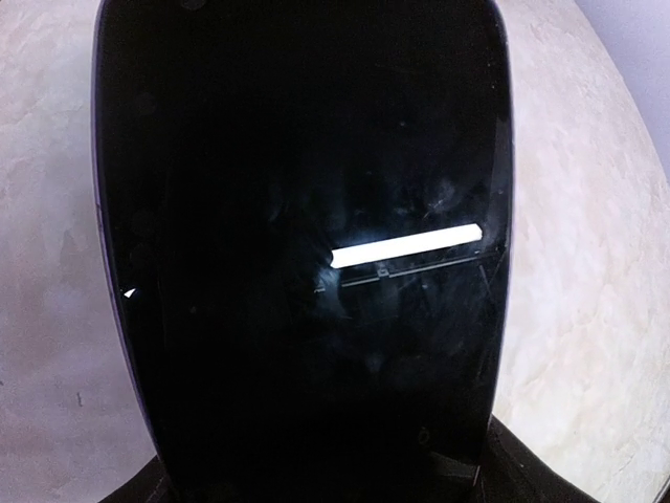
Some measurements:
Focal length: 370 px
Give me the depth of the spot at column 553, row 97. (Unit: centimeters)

24.0

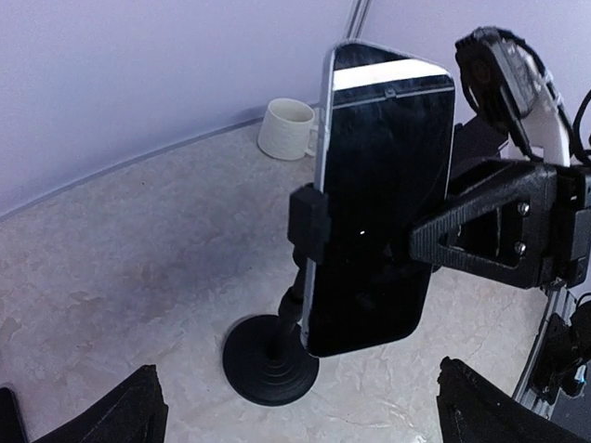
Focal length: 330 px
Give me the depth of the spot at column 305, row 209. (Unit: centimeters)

12.8

